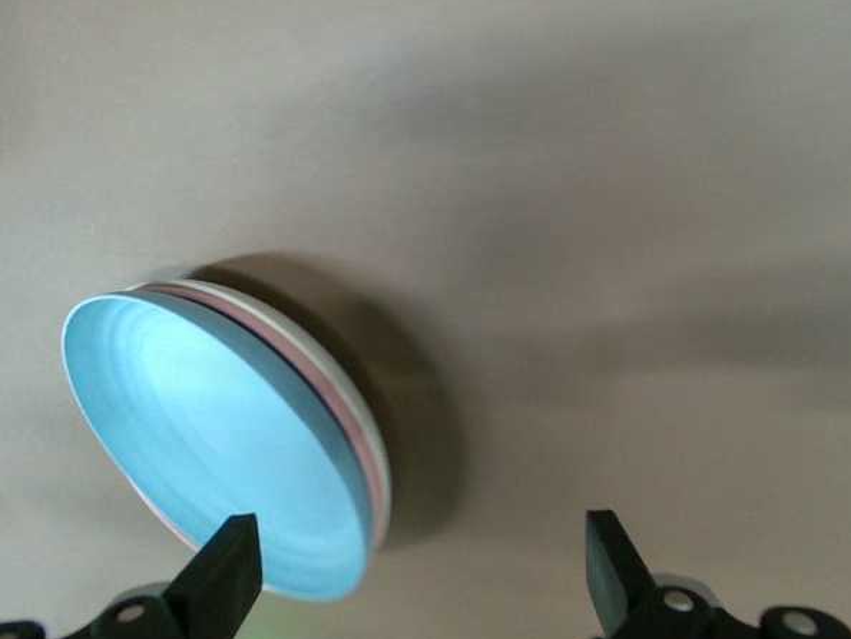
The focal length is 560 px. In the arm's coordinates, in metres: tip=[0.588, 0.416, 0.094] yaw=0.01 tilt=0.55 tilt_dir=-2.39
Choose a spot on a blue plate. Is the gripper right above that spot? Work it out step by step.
Blue plate: pixel (202, 430)
Spot straight below the gripper: (530, 352)
Offset right in the image ≈ -0.192 m
Offset up in the image ≈ -0.083 m
Image right, in the arm's axes = (cos(yaw), sin(yaw)) = (cos(0.01), sin(0.01)) = (1.000, 0.010)
Image up, in the arm's axes = (-sin(yaw), cos(yaw)) = (-0.010, 1.000)
Move = offset right · image right + offset up · image up = -0.192 · (1.000, 0.010) + (-0.083) · (-0.010, 1.000) = (-0.191, -0.085) m
Goal = tip + move = (0.588, 0.416) + (-0.191, -0.085) = (0.397, 0.331) m
Length of the move = √((-0.191)² + (-0.085)²) = 0.209 m
Lined up (within 0.02 m)? 0.209 ≥ 0.02, so no
